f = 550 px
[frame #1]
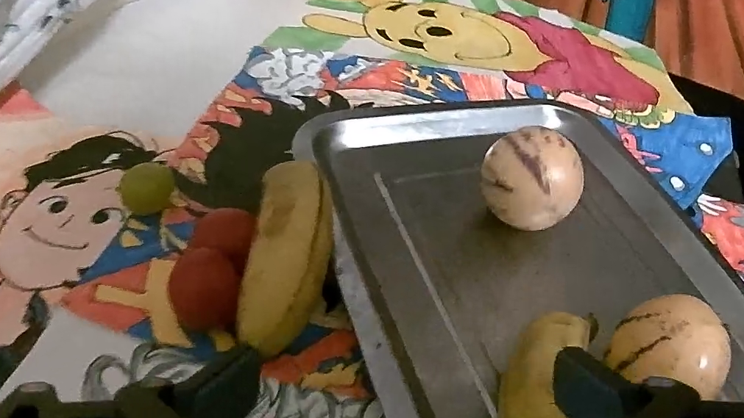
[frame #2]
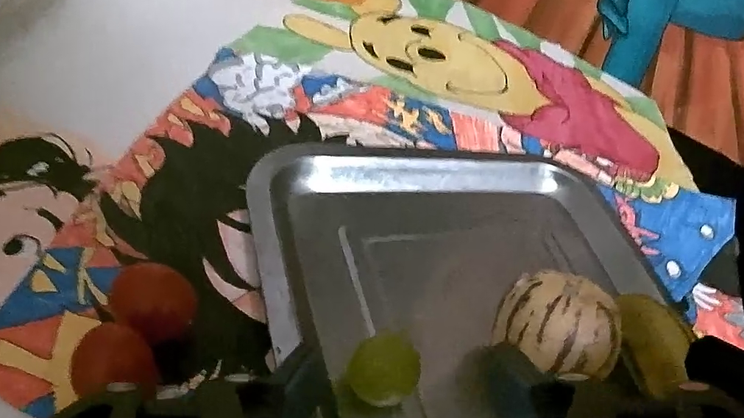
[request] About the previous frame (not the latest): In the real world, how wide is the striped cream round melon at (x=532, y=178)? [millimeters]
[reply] About 51 mm, judging by the image.
